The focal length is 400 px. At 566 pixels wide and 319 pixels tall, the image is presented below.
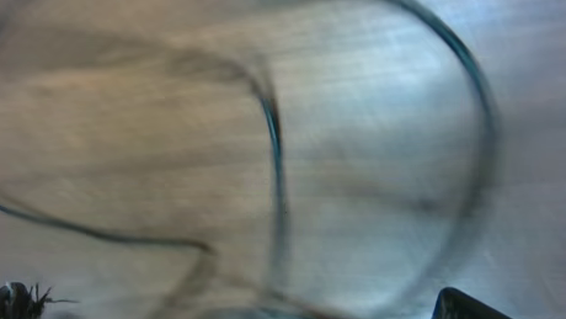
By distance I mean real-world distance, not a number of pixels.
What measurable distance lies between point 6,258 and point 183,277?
203mm

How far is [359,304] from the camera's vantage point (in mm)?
229

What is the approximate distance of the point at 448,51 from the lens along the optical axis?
0.192 m

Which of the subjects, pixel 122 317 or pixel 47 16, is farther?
pixel 122 317

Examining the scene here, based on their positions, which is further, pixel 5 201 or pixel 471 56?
pixel 5 201

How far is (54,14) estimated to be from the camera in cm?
27.3

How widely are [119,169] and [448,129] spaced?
0.691ft

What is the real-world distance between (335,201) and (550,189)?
9.6 cm

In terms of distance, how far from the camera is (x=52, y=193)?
306mm

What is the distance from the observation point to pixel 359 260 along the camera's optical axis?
0.224 metres

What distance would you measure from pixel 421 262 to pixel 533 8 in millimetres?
126

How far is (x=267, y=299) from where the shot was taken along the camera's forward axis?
250mm

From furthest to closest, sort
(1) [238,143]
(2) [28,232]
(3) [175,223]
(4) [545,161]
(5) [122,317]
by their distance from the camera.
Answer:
(2) [28,232] > (5) [122,317] > (3) [175,223] > (1) [238,143] > (4) [545,161]

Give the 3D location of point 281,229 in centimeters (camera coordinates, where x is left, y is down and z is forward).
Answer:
(0.2, 4.1, 23.8)

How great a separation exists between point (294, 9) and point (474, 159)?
0.379ft

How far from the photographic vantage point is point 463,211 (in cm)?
20.2

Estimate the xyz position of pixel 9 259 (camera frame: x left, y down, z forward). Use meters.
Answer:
(0.254, 0.093, 0.344)

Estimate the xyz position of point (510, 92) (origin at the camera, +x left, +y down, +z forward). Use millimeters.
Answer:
(-99, -29, 186)

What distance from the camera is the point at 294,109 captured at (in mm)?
222

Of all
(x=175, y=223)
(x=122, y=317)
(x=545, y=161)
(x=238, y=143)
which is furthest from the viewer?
(x=122, y=317)

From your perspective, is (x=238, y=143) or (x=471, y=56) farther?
(x=238, y=143)

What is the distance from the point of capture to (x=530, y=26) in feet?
0.588

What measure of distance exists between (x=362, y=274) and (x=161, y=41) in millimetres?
183
